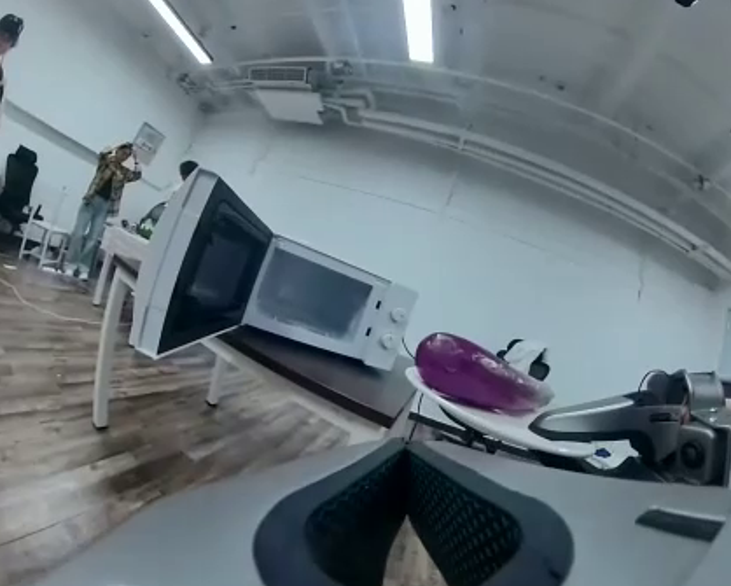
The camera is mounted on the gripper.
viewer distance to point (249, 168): 3.50 m.
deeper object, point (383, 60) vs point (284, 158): Point (284, 158).
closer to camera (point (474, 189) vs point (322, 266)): Point (322, 266).
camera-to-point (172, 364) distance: 1.75 m.
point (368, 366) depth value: 0.74 m.
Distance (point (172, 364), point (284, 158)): 2.84 m.
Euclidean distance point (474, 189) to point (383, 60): 1.61 m.
